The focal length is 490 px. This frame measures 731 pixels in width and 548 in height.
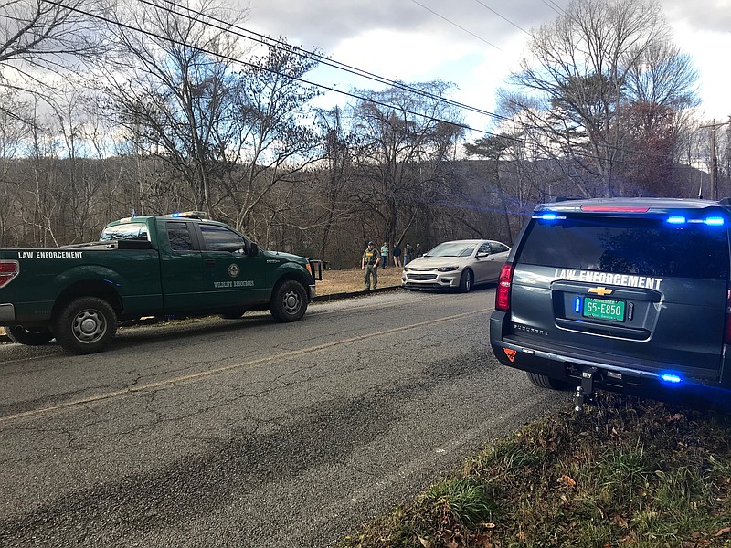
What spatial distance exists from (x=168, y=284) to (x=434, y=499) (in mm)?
6017

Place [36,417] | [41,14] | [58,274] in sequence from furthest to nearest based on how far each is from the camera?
1. [41,14]
2. [58,274]
3. [36,417]

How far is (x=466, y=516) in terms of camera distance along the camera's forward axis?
105 inches

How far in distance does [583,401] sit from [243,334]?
5708 mm

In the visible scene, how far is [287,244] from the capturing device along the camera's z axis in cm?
3572

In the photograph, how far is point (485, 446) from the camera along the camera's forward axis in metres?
3.72

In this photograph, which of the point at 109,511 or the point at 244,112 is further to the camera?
the point at 244,112

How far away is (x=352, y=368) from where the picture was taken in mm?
5961

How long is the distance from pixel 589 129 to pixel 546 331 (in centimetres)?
3748

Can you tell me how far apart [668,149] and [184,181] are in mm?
38585

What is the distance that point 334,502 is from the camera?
2.99 meters

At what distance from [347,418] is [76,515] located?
2134 mm

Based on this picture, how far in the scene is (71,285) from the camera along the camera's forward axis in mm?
6684

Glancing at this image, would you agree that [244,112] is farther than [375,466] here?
Yes

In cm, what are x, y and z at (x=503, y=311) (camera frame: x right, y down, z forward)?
(118, 33, 425)

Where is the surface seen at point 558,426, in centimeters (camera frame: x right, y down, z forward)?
(153, 120, 390)

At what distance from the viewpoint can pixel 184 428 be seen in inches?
162

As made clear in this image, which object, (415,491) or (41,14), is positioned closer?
(415,491)

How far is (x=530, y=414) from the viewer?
4.44 metres

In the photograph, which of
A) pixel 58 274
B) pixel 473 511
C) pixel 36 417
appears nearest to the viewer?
pixel 473 511

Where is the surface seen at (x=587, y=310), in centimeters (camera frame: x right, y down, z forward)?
(167, 28, 371)

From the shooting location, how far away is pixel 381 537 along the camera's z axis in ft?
8.37

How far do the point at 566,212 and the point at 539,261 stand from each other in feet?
1.45
